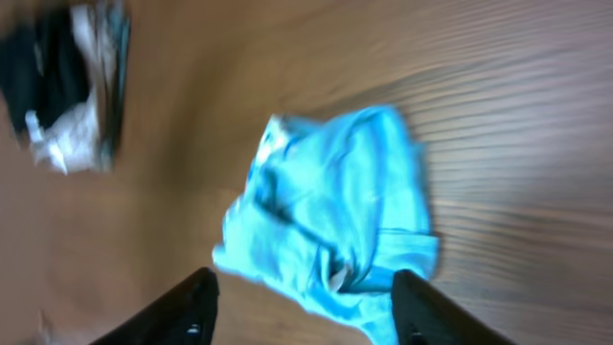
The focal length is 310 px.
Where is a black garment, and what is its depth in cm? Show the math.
Position in the image: (43, 72)
Endpoints: (28, 27), (55, 119)
Apparent size = sqrt((55 - 28)^2 + (119 - 27)^2) = 96 px
Actual size ≈ 16.2 cm
Depth = focal length * actual size / apparent size = 310 * 16.2 / 96 = 52.3 cm
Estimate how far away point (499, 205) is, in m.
0.256
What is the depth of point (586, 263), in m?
0.226
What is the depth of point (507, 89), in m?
0.253
